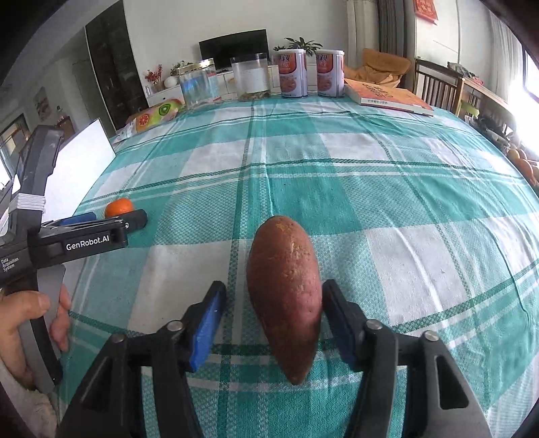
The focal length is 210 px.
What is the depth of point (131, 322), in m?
0.12
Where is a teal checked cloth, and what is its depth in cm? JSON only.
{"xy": [421, 221], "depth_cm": 14.8}
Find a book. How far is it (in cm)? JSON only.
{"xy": [371, 95], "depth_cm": 33.7}
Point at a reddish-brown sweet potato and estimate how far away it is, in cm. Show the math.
Pixel: (283, 276)
Opposite edges: (252, 305), (321, 294)
Size in pixels = sqrt((321 - 252)**2 + (305 - 294)**2) = 70 px
True size ~ 3.4 cm
Distance = focal length * true size / size in pixels = 210 * 3.4 / 70 = 10.2 cm
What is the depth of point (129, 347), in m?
0.06
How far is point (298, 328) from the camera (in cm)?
8.4
